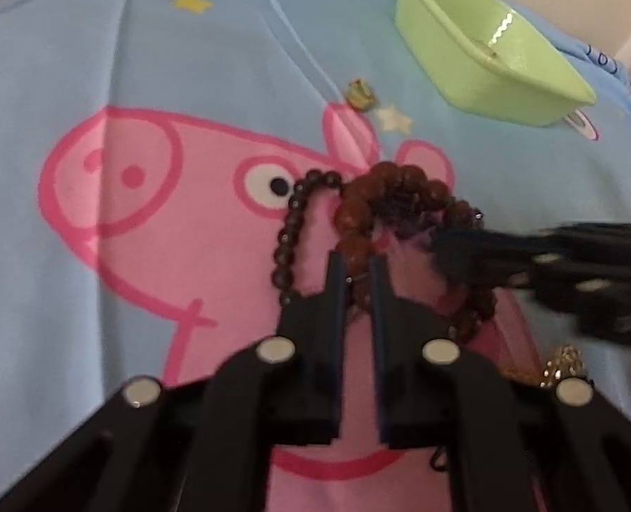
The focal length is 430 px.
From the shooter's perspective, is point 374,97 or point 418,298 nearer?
point 418,298

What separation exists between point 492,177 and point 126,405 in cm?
25.6

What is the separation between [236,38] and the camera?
235 mm

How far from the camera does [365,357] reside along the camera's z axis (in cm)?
16.7

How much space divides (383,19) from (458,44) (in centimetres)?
10.0

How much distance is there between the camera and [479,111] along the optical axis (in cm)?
29.2

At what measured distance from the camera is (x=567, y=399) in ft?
0.211

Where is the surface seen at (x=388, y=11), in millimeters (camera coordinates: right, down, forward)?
(63, -214, 333)

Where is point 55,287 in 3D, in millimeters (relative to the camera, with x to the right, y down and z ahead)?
(-90, 15, 131)

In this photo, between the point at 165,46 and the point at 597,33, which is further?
the point at 597,33

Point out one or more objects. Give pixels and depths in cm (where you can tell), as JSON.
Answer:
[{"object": "small green-yellow trinket", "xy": [360, 93], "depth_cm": 24.1}, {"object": "light green plastic basin", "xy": [488, 53]}, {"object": "big brown wooden bead bracelet", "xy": [390, 180]}, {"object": "gold chain", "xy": [562, 365]}]

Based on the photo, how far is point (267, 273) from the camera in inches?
6.64

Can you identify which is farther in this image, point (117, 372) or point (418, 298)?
point (418, 298)

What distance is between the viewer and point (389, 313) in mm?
94

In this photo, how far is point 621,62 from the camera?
546mm

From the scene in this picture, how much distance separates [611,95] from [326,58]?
1.696 feet

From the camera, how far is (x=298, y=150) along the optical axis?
208mm

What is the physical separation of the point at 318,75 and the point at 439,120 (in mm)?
89
